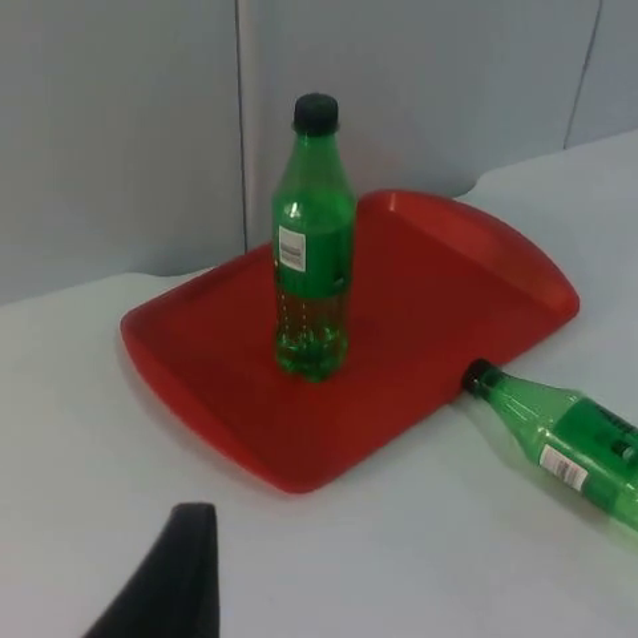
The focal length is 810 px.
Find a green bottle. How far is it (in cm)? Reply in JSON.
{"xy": [314, 253], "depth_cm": 58.8}
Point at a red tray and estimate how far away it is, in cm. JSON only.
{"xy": [433, 301], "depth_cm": 76.0}
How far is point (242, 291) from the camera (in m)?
0.778
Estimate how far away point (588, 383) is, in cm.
68.1
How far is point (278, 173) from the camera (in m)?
0.806
